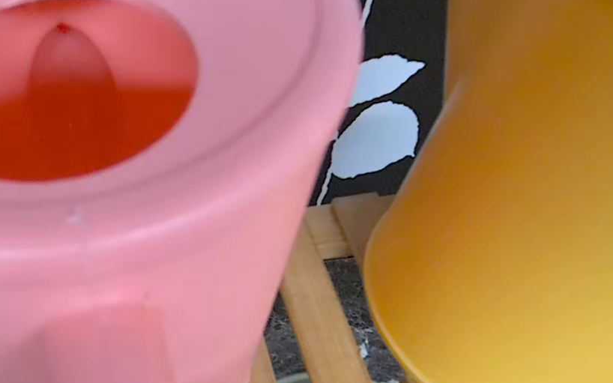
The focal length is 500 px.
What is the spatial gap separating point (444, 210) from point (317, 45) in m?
0.088

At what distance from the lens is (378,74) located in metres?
0.430

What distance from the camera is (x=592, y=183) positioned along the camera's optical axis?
11.6 cm

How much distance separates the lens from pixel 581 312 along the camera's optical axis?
13.0cm

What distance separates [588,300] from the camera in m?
0.128

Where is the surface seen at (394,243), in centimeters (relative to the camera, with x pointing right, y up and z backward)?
(2.5, -1.6, -17.4)

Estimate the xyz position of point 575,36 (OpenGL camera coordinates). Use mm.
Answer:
(44, 24, -111)

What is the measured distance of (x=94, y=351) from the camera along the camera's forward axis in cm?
5.4

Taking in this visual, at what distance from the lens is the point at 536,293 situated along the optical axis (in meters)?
0.134

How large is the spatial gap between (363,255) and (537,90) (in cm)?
10.1

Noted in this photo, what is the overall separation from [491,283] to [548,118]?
0.134 ft

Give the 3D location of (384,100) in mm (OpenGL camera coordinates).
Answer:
(55, 65, -451)

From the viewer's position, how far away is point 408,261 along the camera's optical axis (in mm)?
167

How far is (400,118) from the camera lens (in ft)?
1.548

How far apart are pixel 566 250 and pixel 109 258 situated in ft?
0.338

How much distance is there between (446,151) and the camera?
14.9cm
